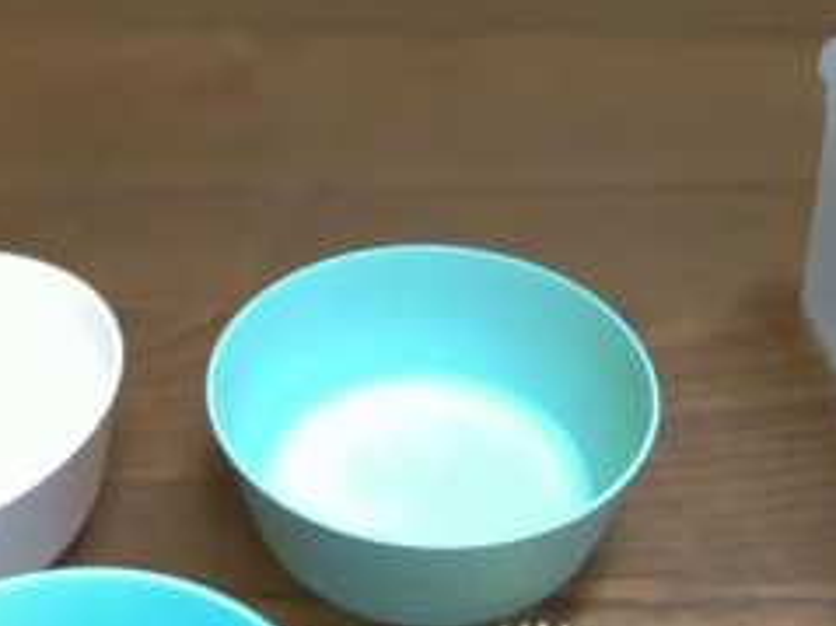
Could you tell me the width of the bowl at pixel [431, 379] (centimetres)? About 11.7cm, judging by the image.
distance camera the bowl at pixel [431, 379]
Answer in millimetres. I'd estimate 358mm.
